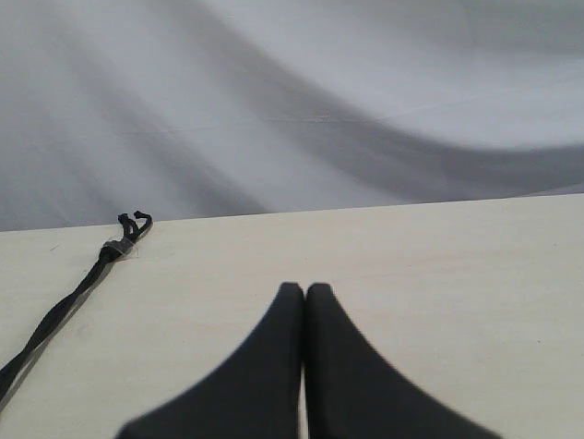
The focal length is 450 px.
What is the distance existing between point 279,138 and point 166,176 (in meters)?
0.242

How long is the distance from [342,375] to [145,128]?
84.6 cm

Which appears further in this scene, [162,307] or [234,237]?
[234,237]

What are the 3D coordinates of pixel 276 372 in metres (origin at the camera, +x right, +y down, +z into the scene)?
(-0.003, 0.025, 0.075)

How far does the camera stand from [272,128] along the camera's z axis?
2.698 feet

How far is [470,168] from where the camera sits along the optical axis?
32.40 inches

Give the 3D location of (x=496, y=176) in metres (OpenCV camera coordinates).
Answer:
(0.370, -0.077, 0.824)

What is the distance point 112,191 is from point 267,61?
42.1 centimetres

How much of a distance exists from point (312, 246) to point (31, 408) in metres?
0.349

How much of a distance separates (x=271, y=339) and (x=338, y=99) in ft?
2.416

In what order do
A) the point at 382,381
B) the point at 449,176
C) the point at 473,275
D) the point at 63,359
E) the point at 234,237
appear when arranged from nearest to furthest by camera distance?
the point at 382,381
the point at 63,359
the point at 473,275
the point at 234,237
the point at 449,176

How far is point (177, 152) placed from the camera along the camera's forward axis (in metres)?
0.868

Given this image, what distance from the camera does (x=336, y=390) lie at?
7.0 cm

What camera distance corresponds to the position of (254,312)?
48.9 cm

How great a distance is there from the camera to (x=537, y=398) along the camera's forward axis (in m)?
0.356

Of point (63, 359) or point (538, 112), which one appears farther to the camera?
point (538, 112)

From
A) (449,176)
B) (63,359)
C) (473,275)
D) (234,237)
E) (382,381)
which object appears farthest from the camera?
(449,176)

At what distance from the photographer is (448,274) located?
51.9cm

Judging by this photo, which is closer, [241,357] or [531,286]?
[241,357]

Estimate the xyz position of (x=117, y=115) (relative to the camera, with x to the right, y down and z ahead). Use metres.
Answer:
(-0.322, -0.191, 0.839)

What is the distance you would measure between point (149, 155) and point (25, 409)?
0.560m

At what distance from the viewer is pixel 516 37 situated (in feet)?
2.342

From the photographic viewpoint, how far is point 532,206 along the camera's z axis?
0.651 meters
